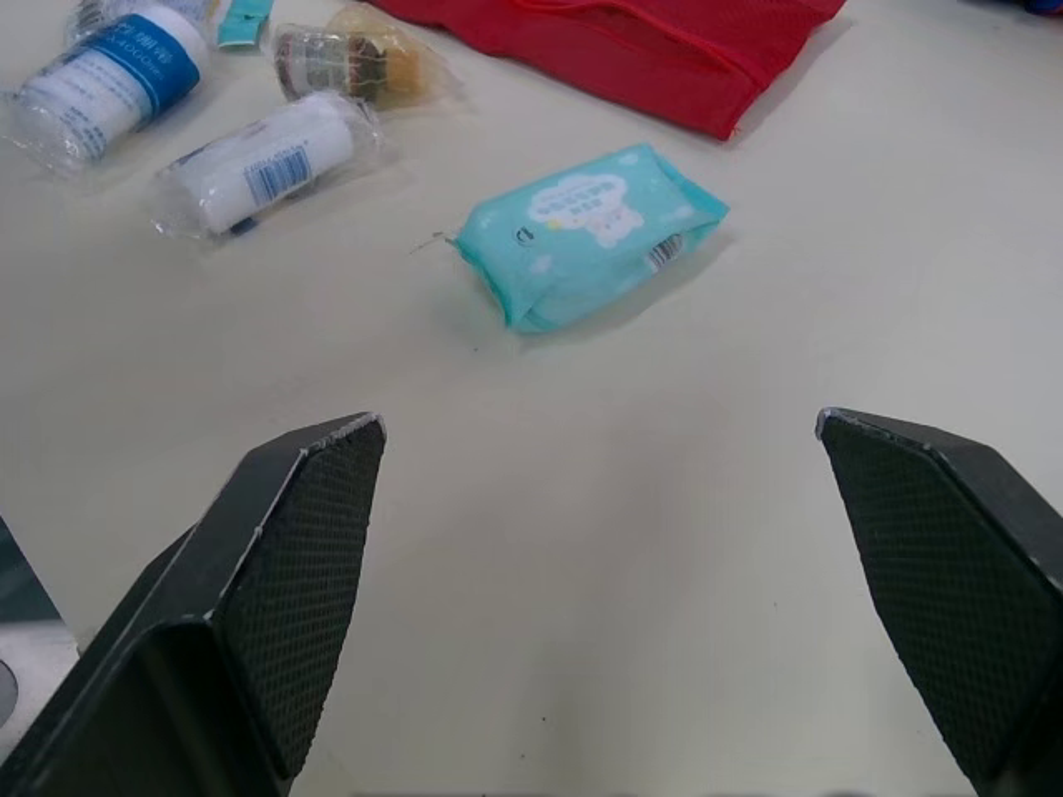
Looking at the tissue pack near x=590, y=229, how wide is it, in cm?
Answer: 4.8 cm
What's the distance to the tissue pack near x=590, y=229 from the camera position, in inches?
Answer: 8.3 in
